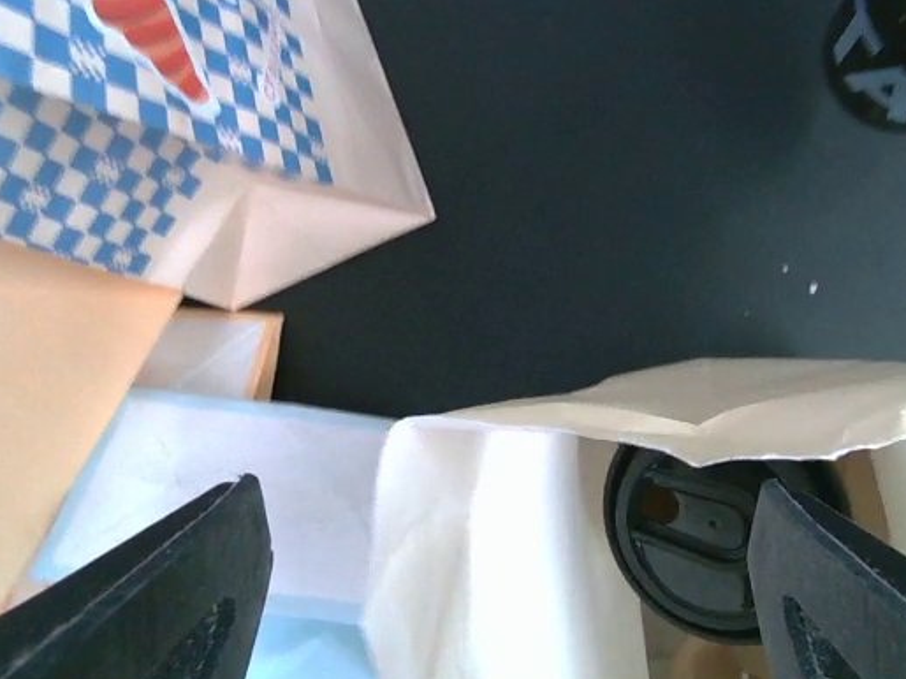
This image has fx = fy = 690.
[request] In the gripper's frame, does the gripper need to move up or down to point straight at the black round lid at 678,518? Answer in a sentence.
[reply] In the gripper's own frame, pointing straight at the black round lid at 678,518 requires the gripper to move down.
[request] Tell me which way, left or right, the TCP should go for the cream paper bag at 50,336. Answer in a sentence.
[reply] The lateral correction needed for the cream paper bag at 50,336 is to the left.
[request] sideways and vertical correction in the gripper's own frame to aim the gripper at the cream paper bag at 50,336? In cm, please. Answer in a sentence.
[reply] Aligning the claw with the cream paper bag at 50,336 in the gripper's frame takes 23.9 centimeters left and 10.4 centimeters down.
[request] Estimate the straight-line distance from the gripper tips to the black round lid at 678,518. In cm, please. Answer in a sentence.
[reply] From the fingertips, the distance to the black round lid at 678,518 comes to 17.2 centimeters.
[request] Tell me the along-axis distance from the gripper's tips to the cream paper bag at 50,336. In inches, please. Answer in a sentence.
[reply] The approach depth from the fingertips to the cream paper bag at 50,336 is about 9.0 inches.
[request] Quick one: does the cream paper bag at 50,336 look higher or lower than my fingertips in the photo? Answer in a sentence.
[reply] The cream paper bag at 50,336 is higher in the photo.
